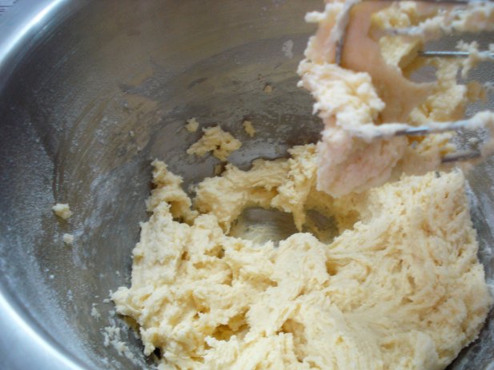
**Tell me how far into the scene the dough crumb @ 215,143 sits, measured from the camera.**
Approximately 34.6 centimeters.

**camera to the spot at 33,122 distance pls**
Approximately 27.5 centimeters.

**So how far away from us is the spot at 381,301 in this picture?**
Approximately 30.0 centimeters.

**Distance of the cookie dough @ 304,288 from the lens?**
Approximately 30.2 centimeters.

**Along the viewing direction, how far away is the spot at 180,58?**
Approximately 31.8 centimeters.

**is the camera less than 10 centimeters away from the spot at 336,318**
No.

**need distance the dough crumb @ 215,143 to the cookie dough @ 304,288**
Approximately 8.5 centimeters.

